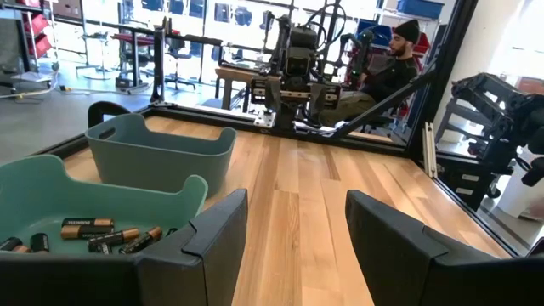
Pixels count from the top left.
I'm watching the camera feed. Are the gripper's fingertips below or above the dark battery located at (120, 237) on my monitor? Above
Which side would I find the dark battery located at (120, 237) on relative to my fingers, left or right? Left
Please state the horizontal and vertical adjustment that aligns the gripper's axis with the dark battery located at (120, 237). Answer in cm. Left 17.9cm; down 13.0cm
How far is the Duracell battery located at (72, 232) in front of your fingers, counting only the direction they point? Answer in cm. 15.2cm
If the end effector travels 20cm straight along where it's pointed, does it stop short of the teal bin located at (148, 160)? Yes
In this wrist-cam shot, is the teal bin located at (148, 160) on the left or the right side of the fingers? Left
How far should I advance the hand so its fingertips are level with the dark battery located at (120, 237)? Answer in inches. 6.0in
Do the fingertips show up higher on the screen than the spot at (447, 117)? No
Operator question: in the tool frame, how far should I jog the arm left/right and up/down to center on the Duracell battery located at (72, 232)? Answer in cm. Left 22.9cm; down 12.3cm
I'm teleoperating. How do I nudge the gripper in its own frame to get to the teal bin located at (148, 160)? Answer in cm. Left 18.3cm; down 7.7cm; forward 25.2cm
